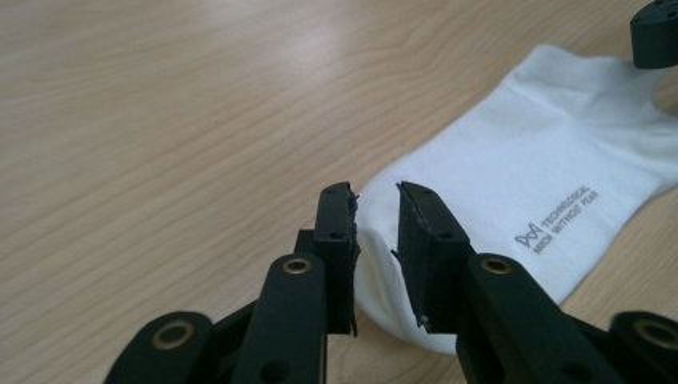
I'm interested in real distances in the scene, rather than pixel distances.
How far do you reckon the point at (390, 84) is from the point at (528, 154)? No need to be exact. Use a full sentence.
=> The estimated distance from the point at (528, 154) to the point at (390, 84) is 0.08 meters.
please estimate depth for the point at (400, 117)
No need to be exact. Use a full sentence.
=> The camera sees the point at (400, 117) at a depth of 0.18 meters.
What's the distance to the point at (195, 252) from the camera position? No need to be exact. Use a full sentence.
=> From the lens, the point at (195, 252) is about 0.14 meters away.
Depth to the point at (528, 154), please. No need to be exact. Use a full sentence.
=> Measured from the camera, the point at (528, 154) is 0.17 meters away.
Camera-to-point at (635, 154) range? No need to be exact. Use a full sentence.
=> The point at (635, 154) appears at a camera distance of 0.17 meters.
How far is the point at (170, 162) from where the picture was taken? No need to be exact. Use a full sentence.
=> The camera sees the point at (170, 162) at a depth of 0.17 meters.
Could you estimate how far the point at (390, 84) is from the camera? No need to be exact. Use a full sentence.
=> The camera is separated from the point at (390, 84) by 0.20 meters.
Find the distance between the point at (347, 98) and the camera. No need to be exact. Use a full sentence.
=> The depth at the point at (347, 98) is 0.19 meters.
